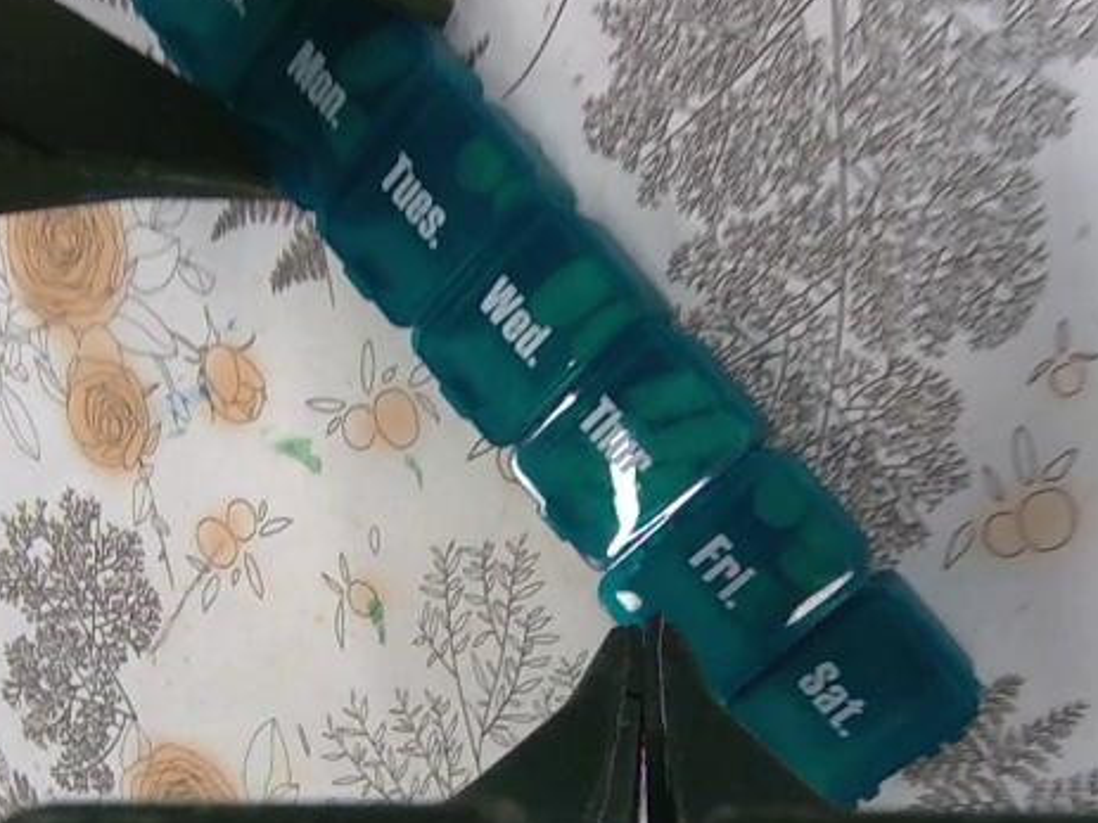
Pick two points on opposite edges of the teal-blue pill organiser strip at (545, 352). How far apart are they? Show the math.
Actual size ~ 3.9 cm
Opposite edges: (470, 416), (638, 274)
Size in pixels = sqrt((638 - 470)**2 + (416 - 274)**2) = 220 px
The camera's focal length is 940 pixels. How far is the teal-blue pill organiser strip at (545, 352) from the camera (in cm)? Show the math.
Depth = focal length * actual size / size in pixels = 940 * 3.9 / 220 = 16.7 cm
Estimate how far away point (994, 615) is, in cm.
16.9
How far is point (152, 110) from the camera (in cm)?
15.8
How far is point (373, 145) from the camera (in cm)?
16.5
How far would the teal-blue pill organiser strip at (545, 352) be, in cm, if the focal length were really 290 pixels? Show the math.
Depth = focal length * actual size / size in pixels = 290 * 3.9 / 220 = 5.1 cm
